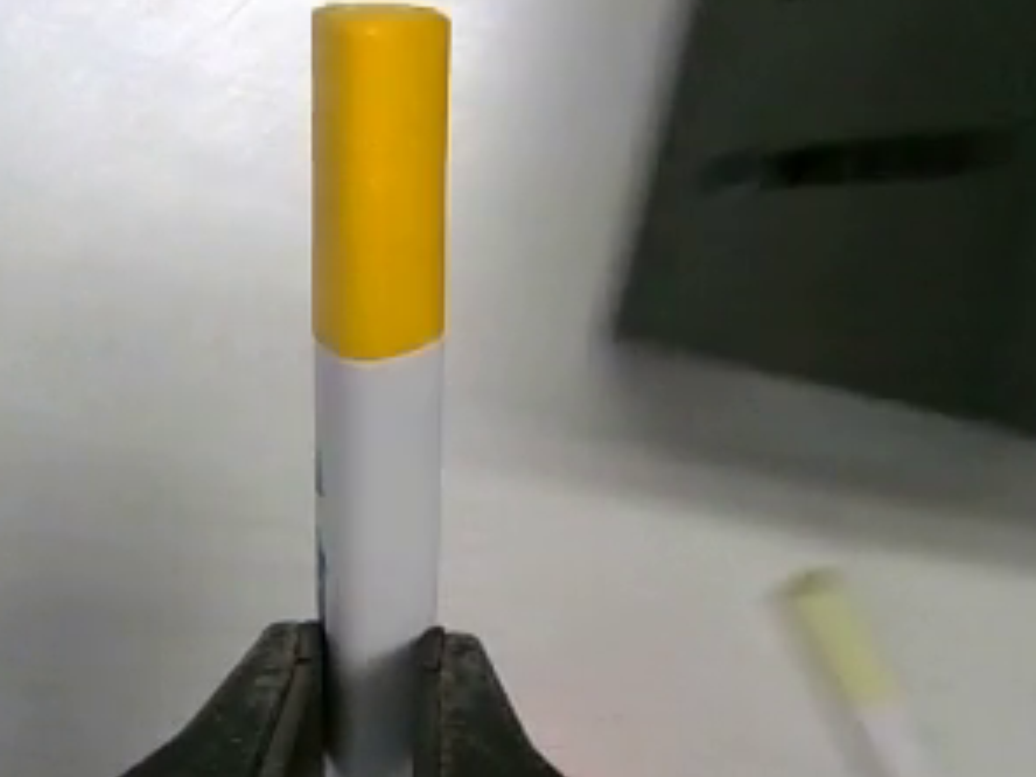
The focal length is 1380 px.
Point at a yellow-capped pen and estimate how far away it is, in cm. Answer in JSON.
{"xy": [376, 57], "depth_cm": 11.5}
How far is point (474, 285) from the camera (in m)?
0.269
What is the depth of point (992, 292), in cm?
16.1
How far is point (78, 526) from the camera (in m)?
0.261
